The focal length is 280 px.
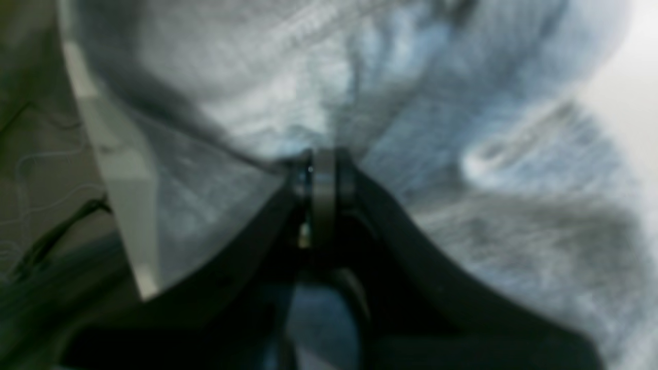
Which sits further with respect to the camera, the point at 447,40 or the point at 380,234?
the point at 447,40

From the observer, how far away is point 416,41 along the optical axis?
0.390 ft

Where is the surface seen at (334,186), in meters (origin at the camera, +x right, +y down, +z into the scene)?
(0.002, 0.000, 0.093)

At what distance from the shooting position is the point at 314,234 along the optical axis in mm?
95

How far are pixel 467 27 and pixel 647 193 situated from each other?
0.399ft

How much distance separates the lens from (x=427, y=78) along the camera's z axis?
0.121 meters

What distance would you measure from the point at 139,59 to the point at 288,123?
0.066 metres

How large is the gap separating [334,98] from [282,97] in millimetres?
21

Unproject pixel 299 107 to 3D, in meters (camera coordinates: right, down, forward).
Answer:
(-0.012, -0.032, 0.115)

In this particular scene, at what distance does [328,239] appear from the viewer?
0.096m

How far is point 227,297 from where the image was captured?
0.176ft

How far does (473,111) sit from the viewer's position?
122mm

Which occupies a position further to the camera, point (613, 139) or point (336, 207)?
point (613, 139)

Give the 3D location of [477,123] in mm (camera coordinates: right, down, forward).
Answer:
(64, -27, 122)

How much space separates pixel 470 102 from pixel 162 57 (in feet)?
0.429

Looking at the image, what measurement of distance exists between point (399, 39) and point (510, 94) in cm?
5.4

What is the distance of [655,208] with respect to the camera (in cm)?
13.6

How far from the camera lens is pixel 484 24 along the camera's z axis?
11.8cm

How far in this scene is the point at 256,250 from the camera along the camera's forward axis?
6.8 centimetres

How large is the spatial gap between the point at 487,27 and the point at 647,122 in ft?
0.301
